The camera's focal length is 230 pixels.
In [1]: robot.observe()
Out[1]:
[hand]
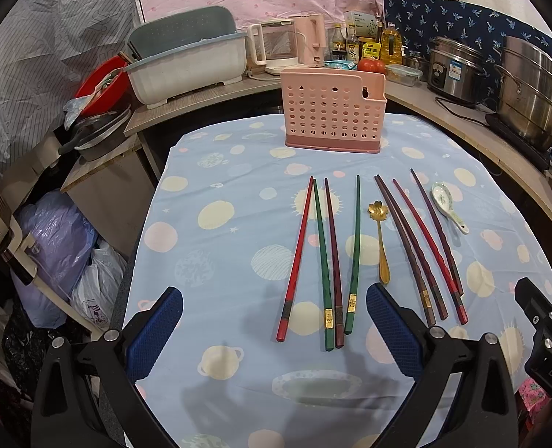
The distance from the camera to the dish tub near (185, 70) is 21.0 inches.
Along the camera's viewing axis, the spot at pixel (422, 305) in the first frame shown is 7.3 inches out.
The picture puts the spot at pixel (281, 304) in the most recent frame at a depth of 8.3 inches.
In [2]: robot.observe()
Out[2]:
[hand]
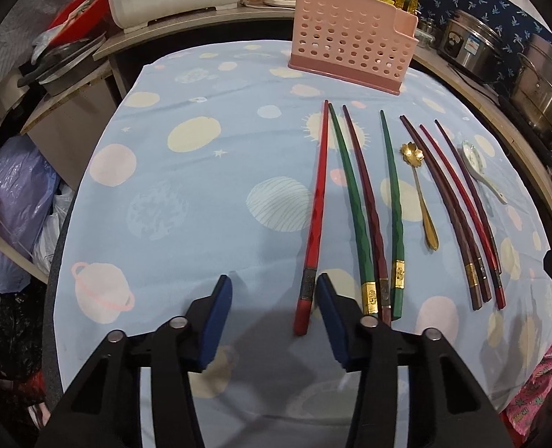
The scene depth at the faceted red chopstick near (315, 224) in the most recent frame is 5.8 inches.
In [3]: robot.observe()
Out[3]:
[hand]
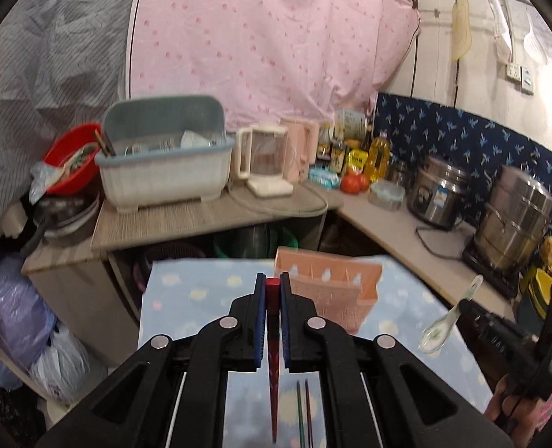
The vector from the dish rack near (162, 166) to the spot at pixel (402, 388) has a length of 24.1 inches.
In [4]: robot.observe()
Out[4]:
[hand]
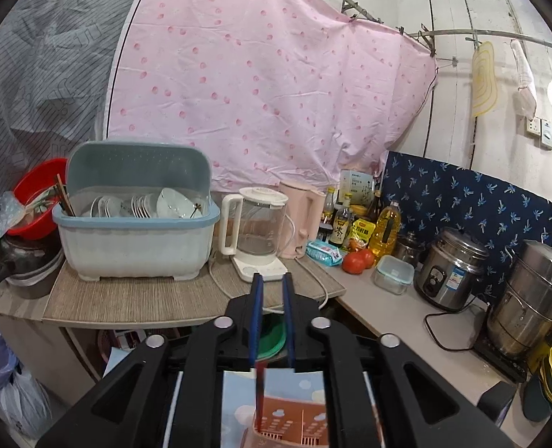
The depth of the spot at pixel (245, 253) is 24.4 inches.
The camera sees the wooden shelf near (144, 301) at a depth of 16.3 inches.
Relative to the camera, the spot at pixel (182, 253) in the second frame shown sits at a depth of 5.2 inches.
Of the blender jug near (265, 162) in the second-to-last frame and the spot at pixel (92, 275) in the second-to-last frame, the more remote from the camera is the blender jug near (265, 162) in the second-to-last frame.
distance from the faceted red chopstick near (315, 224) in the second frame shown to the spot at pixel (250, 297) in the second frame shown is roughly 2.5 inches
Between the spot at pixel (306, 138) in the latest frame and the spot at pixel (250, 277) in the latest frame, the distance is 22.3 inches.
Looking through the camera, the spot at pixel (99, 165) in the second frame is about 6.1 inches away.
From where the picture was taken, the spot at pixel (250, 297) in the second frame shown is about 4.9 inches away.
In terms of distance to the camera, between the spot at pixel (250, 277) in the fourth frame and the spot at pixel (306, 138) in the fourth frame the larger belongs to the spot at pixel (306, 138) in the fourth frame.
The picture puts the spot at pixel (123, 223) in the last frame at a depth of 14.4 inches.
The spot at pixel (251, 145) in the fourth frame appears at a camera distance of 29.0 inches.
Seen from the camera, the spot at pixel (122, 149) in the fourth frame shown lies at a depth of 17.5 inches.
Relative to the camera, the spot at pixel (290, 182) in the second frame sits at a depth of 6.6 inches.
